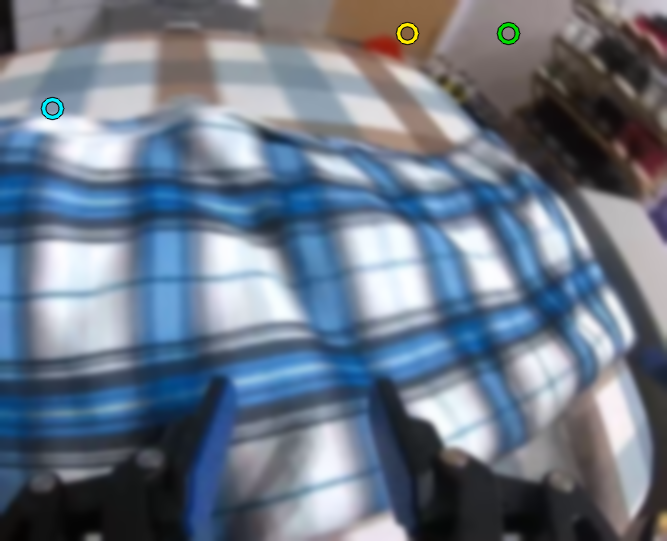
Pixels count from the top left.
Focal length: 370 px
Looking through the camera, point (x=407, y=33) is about 67.8 inches away.
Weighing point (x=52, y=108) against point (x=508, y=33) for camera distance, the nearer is point (x=52, y=108).
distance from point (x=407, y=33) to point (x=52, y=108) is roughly 78.1 inches
